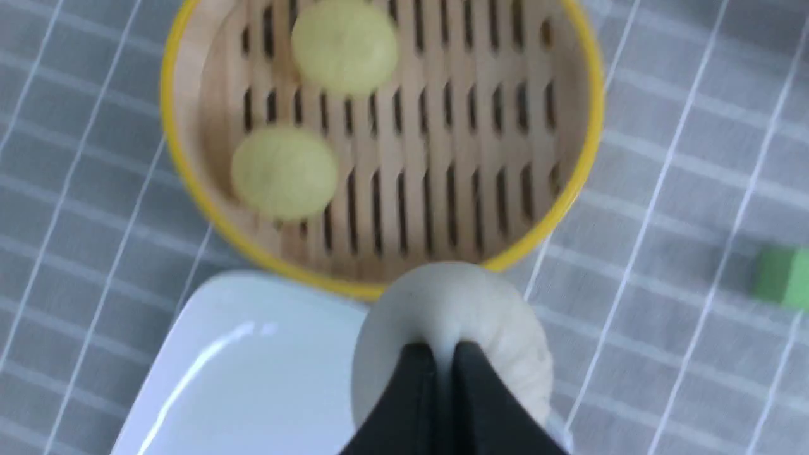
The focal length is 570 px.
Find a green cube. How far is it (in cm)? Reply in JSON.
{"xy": [782, 277], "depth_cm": 30.4}
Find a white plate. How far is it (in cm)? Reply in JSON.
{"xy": [245, 390], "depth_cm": 34.1}
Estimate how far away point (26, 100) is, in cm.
38.0
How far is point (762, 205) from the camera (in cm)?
33.6
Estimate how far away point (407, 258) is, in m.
0.32
